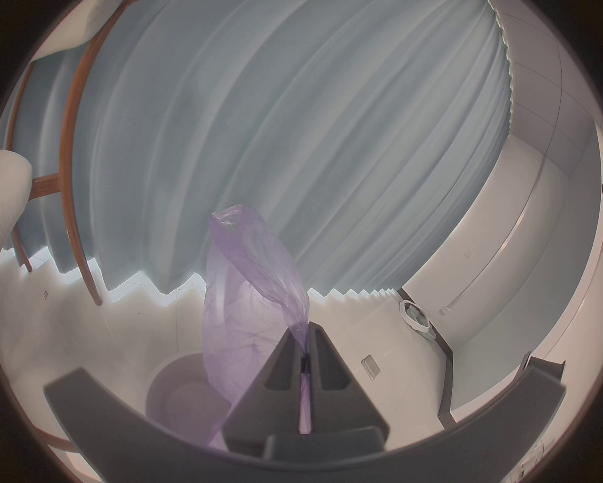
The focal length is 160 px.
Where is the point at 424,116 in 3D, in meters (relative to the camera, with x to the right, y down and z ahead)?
(0.435, -0.443, 0.389)

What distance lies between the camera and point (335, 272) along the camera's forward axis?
2.756ft

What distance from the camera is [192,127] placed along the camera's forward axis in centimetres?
21.9

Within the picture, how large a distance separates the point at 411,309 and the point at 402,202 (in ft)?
4.54

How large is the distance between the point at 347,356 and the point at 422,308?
4.937 ft

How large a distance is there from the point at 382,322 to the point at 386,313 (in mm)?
170

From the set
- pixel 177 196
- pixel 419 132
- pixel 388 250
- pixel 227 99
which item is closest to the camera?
pixel 227 99

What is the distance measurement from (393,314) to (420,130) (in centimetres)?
141.4

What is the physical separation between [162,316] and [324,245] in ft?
2.11

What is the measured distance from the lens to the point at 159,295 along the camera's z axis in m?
0.42

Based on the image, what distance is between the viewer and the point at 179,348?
34.8cm

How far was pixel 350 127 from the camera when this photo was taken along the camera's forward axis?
407 mm

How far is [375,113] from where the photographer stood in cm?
37.7

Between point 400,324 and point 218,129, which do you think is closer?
point 218,129

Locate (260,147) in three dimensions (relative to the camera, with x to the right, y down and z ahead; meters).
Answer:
(-0.100, -0.233, 0.359)

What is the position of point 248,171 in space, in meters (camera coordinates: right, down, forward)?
(-0.136, -0.182, 0.386)

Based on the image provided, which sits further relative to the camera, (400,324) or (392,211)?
(400,324)

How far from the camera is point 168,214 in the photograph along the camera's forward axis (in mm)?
294

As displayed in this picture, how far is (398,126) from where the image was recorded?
0.37m

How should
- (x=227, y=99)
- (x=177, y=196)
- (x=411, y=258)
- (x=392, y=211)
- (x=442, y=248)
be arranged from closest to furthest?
(x=227, y=99)
(x=177, y=196)
(x=392, y=211)
(x=411, y=258)
(x=442, y=248)

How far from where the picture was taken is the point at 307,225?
0.54 m

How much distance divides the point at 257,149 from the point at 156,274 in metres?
0.45
